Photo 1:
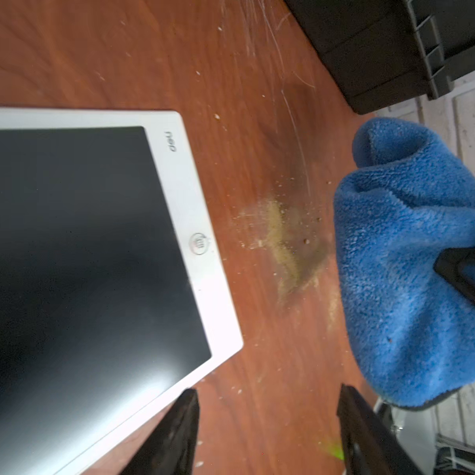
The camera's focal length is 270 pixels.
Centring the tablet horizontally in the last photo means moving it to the right.
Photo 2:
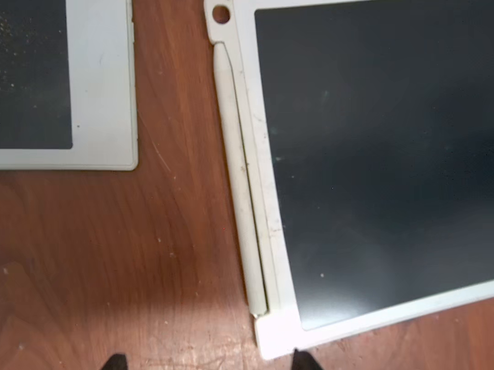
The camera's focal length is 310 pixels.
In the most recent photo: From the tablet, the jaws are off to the left as seen in the photo.
